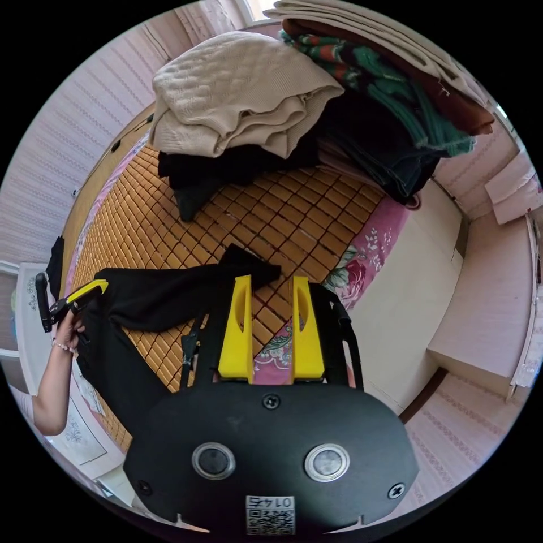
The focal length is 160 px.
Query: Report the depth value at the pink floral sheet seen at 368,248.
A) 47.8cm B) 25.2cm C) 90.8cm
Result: B
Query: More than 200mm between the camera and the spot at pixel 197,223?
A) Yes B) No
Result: A
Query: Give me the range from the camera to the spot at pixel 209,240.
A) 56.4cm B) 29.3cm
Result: B
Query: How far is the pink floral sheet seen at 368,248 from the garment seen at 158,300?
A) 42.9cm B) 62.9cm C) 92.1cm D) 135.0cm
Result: A
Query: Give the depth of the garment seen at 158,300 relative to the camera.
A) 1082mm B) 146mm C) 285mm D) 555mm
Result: C
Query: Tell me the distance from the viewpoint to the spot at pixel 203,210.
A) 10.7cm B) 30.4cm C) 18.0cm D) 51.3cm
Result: B
